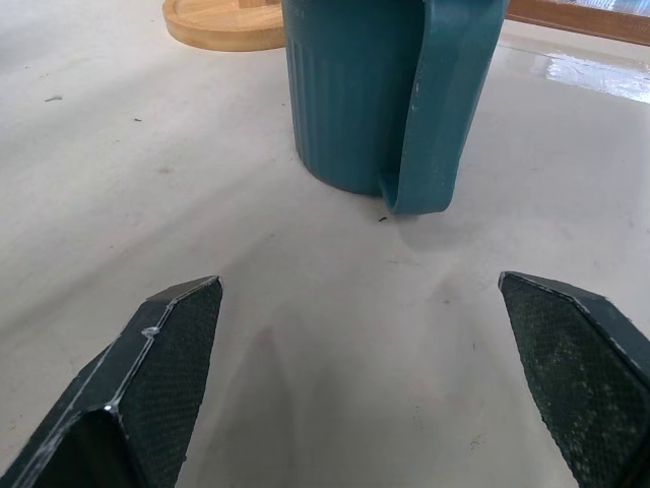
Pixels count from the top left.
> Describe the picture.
Two black gripper fingers point toward a ribbed teal mug standing on a pale, slightly marked surface, with part of a round wooden object behind it.
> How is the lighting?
The scene is softly and evenly lit, with a bright reflection on the surface at the upper right.
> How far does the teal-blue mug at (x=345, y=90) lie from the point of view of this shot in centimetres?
13.0 cm
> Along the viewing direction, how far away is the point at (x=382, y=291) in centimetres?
12.9 cm
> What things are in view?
Teal mug, round wooden item, gripper fingers, pale tabletop
